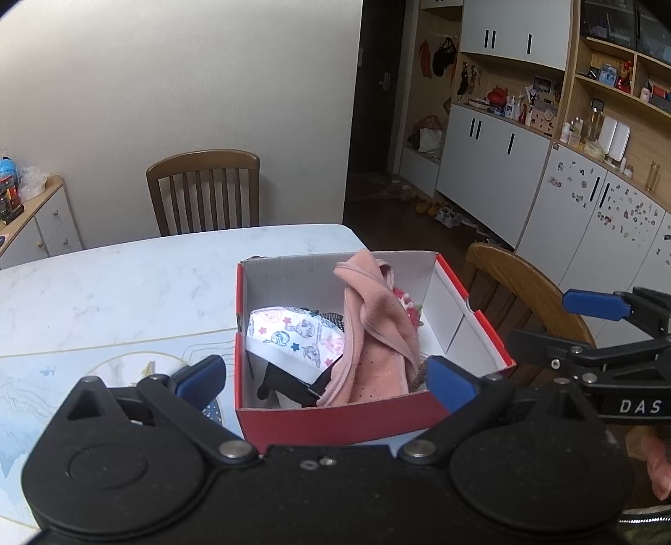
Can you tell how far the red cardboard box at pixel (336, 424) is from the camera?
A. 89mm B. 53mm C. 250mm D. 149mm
C
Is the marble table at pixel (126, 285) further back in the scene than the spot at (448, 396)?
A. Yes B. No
A
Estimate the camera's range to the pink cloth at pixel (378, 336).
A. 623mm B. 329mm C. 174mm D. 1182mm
B
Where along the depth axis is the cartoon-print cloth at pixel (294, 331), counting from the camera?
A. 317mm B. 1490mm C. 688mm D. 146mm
A
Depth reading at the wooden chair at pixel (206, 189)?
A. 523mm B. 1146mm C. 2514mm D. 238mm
B
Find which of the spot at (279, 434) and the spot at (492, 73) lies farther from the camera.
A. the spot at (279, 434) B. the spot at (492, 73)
B
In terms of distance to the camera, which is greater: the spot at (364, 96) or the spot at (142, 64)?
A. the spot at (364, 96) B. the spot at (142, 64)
A
